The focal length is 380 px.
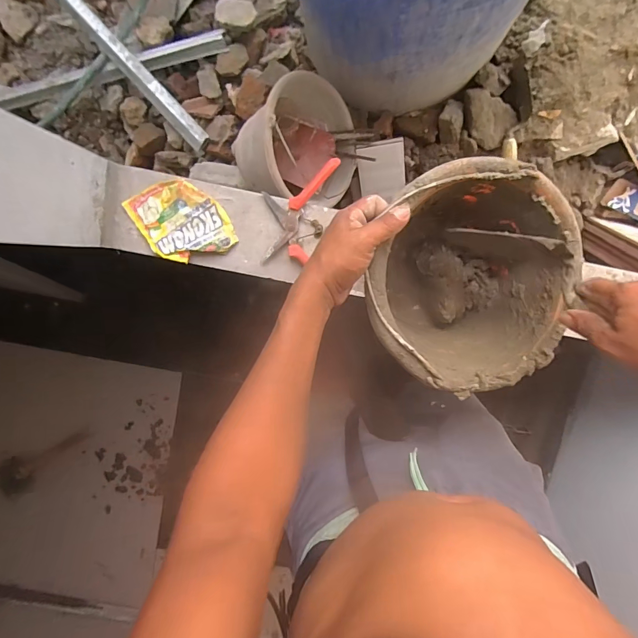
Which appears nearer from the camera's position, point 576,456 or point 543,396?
point 576,456

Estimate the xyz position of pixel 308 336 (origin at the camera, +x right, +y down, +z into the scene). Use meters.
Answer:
(-0.010, 0.016, 0.357)

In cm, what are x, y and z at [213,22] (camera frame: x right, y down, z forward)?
(-29.4, -82.7, 106.0)

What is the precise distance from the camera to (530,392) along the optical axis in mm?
1151

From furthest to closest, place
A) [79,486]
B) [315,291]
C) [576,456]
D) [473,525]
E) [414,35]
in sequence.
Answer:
[79,486] > [576,456] > [414,35] > [315,291] > [473,525]

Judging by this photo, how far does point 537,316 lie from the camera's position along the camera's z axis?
0.467 m

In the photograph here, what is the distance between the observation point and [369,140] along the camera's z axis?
0.909m

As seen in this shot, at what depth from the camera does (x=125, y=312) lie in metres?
1.178

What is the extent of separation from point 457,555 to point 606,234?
3.267 feet

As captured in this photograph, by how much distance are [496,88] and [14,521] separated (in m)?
1.704

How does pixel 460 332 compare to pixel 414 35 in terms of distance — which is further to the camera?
pixel 414 35

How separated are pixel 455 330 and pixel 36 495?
4.158 ft

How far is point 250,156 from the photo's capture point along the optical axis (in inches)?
34.91

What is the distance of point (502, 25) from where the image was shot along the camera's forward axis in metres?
0.670

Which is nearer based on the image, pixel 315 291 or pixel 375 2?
pixel 315 291

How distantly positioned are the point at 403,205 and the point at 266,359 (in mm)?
200

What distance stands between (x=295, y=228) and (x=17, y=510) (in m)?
1.205

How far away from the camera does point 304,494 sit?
1.549ft

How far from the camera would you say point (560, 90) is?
0.856 m

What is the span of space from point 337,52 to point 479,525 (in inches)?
33.32

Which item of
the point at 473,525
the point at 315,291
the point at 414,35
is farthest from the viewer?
the point at 414,35

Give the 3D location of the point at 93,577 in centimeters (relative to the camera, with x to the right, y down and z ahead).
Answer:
(-65.2, 74.6, 109.9)

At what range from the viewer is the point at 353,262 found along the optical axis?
1.176ft
